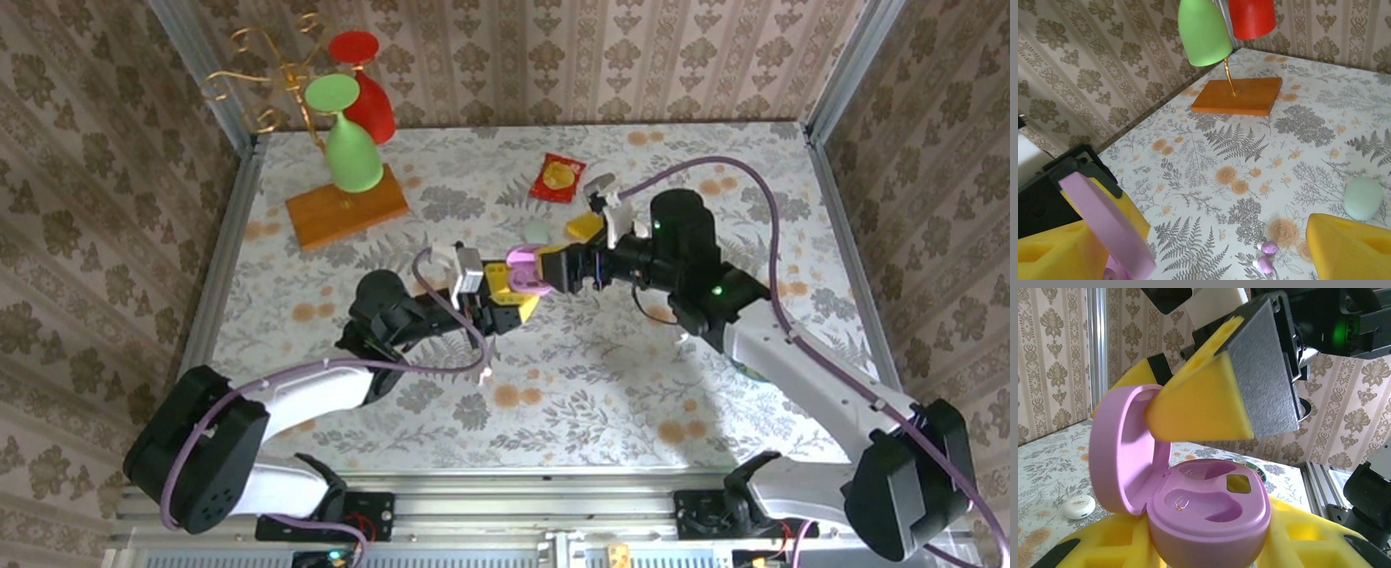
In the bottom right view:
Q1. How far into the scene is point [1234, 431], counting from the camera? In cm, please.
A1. 8.4 cm

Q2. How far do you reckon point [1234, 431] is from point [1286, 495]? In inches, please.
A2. 19.6 in

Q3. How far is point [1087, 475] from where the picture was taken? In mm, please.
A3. 493 mm

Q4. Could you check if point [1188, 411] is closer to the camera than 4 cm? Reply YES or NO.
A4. NO

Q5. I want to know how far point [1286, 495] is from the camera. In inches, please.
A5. 20.6 in

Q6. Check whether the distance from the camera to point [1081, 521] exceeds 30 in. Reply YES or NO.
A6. NO

